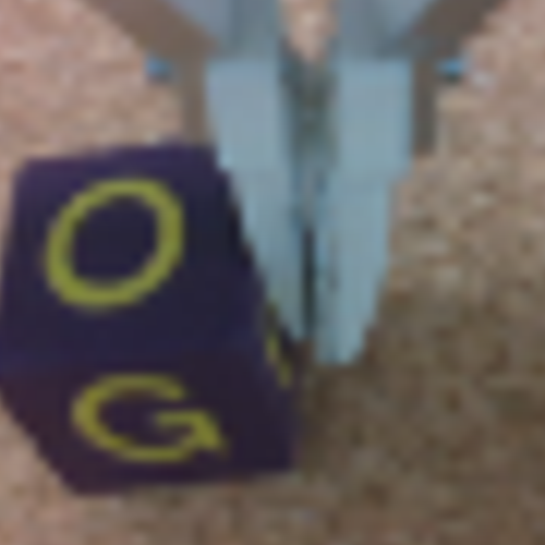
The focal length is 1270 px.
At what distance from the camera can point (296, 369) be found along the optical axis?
0.193 meters

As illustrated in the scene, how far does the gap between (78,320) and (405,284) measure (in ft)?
0.209

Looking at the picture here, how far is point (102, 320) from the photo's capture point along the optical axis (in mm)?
152

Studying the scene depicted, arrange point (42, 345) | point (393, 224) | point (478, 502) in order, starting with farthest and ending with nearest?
point (393, 224) > point (478, 502) > point (42, 345)

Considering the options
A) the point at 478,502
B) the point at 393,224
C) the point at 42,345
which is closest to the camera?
the point at 42,345

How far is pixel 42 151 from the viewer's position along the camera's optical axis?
9.21 inches

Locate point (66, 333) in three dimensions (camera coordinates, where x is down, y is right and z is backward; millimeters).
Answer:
(7, -24, -152)

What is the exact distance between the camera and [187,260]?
15.7 centimetres

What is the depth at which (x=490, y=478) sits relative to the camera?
0.176m

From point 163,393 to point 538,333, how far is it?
0.205ft

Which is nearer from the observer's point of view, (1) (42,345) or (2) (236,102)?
(1) (42,345)

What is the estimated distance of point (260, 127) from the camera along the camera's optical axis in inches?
8.28

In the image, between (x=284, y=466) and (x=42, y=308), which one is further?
(x=284, y=466)

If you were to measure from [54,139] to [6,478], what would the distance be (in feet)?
0.225

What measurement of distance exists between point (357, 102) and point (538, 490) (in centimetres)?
7.1

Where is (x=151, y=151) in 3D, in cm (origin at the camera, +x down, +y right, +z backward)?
(-1.6, -1.5, -16.6)

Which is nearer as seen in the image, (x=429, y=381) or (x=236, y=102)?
(x=429, y=381)

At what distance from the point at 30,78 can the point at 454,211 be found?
3.52 inches

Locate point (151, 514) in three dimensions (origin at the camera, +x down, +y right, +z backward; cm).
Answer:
(3.5, -1.7, -18.5)

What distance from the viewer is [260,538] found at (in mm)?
179

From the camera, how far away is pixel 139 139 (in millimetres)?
230

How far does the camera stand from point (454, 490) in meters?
0.177

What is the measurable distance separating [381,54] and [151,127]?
4.9cm
